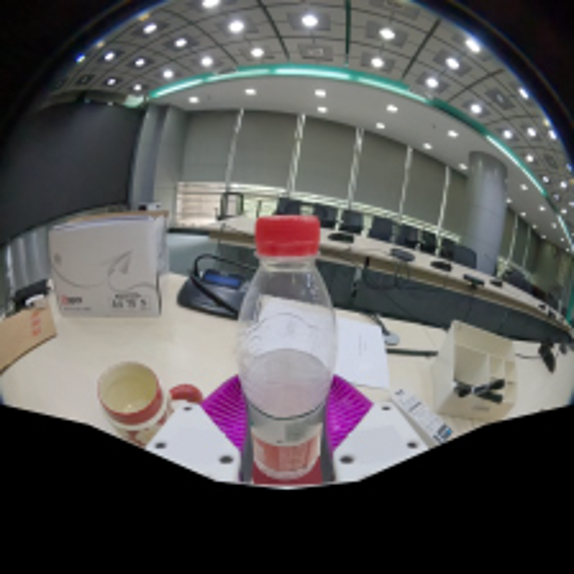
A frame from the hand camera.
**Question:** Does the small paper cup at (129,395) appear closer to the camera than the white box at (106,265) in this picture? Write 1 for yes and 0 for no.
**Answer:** 1

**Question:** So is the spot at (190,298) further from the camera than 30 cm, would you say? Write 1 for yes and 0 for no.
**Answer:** 1

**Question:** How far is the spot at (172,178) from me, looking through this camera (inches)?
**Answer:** 155.3

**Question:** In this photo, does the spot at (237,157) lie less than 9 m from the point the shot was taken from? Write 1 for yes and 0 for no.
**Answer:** 1

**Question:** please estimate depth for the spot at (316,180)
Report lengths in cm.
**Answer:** 447.1

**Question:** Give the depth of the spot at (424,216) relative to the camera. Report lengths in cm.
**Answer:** 464.4

